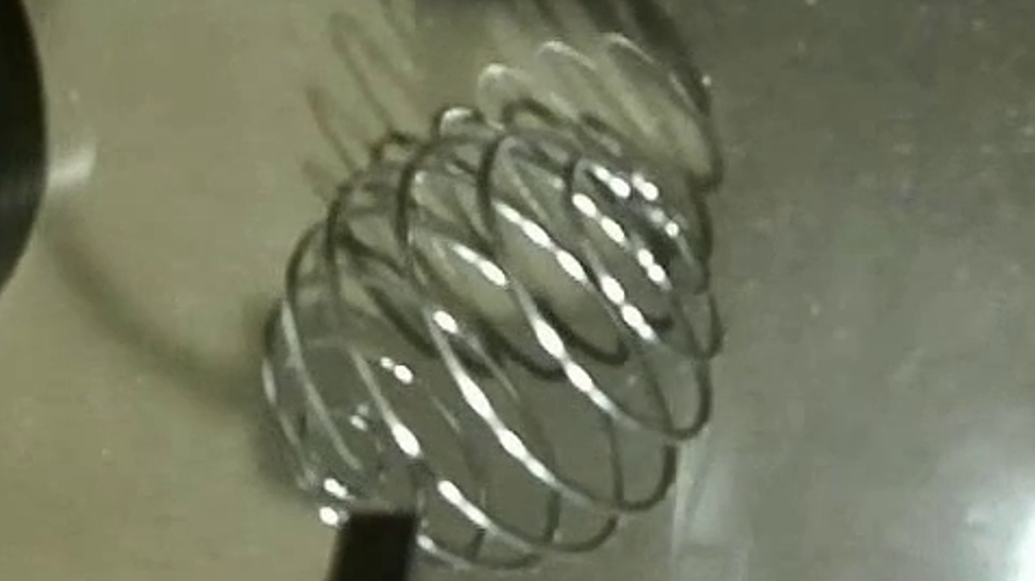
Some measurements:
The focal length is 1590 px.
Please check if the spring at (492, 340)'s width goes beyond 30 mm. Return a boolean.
True
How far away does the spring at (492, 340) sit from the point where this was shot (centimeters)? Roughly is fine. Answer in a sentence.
The depth of the spring at (492, 340) is 22 cm.
